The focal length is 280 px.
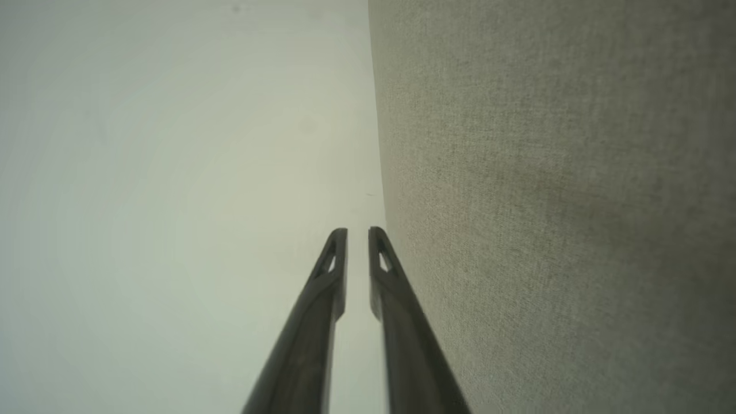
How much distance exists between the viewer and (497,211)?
150mm

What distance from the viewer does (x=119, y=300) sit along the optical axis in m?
0.619

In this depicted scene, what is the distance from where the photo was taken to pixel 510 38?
0.123 metres

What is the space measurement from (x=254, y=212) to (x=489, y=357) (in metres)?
0.523

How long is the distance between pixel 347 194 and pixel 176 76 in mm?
372

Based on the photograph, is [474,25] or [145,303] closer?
[474,25]

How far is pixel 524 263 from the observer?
0.138 metres

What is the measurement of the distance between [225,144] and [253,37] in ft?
0.644

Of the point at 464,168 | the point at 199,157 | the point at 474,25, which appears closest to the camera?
the point at 474,25

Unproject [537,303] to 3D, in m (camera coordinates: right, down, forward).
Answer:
(0.082, 0.048, 0.135)

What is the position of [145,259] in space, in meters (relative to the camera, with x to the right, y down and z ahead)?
(-0.477, 0.117, 0.592)

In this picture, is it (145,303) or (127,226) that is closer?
(127,226)

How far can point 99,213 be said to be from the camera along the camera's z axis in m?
0.539

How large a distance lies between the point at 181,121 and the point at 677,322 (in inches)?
24.87

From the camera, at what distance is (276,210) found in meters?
0.596

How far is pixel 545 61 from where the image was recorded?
0.354ft

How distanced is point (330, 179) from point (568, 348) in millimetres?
510

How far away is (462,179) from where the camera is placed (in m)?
0.181

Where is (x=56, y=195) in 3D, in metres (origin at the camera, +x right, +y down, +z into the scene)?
(-0.600, -0.018, 0.512)

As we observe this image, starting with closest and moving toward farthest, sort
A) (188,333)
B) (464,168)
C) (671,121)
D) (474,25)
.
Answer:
(671,121)
(474,25)
(464,168)
(188,333)

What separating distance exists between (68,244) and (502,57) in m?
0.811

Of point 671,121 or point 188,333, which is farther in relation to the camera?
point 188,333

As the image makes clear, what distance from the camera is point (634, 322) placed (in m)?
0.091
